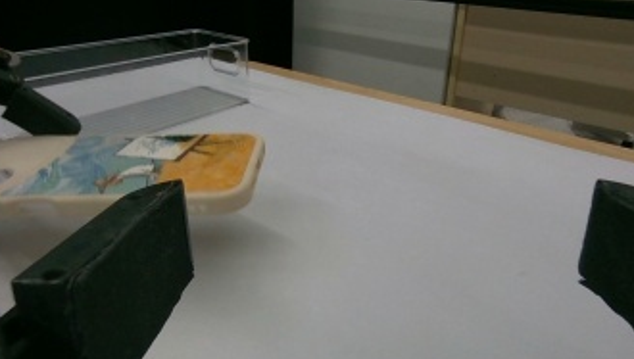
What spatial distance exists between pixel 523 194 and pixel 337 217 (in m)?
0.150

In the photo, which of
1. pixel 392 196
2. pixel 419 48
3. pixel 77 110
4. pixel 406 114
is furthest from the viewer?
pixel 419 48

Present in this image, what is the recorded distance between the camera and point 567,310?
210 millimetres

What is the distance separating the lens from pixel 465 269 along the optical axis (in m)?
0.239

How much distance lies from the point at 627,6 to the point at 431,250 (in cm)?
96.6

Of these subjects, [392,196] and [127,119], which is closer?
[392,196]

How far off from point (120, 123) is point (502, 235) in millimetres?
344

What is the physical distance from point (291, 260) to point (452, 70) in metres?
1.449

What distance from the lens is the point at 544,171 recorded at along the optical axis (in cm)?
34.7

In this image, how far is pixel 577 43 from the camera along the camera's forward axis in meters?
1.233

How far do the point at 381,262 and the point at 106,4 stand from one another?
3.679 ft

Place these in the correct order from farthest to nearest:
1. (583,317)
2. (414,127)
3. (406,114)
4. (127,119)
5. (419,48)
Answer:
(419,48) → (406,114) → (414,127) → (127,119) → (583,317)

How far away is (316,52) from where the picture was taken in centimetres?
186.4

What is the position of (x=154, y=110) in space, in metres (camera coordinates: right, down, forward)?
(-0.159, -0.069, 0.422)

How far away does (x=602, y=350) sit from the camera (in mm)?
187

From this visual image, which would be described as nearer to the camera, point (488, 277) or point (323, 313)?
point (323, 313)

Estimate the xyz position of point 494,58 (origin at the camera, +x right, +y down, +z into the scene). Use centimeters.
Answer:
(62.7, -42.6, 141.5)

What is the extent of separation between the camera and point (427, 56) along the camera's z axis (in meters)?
1.533

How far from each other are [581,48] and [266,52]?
1.062 metres

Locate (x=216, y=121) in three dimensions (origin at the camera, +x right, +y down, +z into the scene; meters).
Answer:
(-0.107, -0.062, 0.455)

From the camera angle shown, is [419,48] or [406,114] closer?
[406,114]

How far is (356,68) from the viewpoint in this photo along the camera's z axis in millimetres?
1757

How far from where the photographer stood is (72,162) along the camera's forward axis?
23.4 cm
